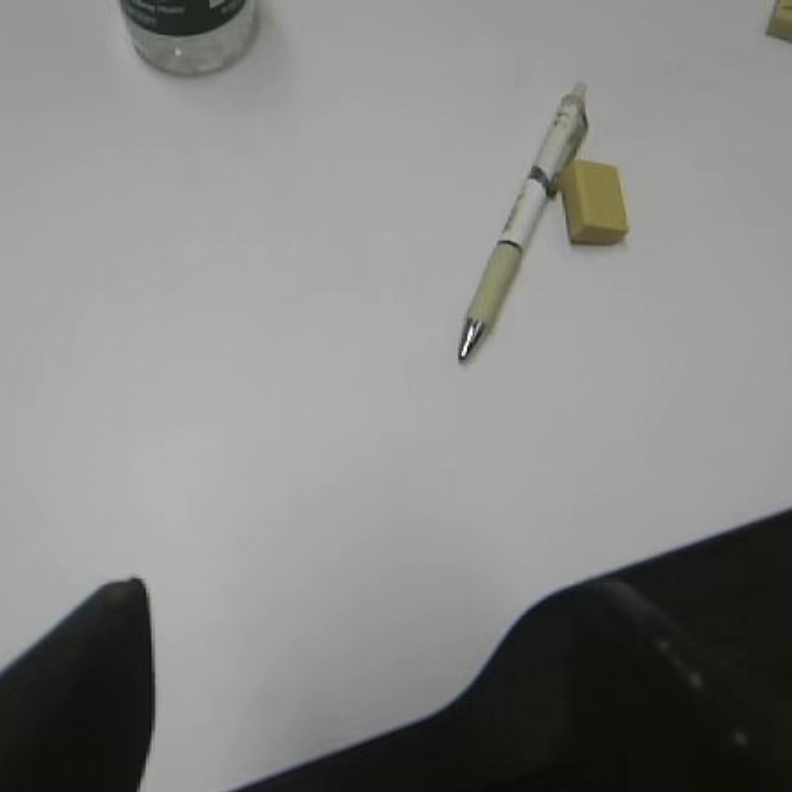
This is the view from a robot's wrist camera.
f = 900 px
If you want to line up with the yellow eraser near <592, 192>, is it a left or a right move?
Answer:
Right
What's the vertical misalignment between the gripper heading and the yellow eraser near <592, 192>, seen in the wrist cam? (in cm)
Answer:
2.5cm up
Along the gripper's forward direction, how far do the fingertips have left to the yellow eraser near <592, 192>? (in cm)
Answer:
Roughly 27.5cm
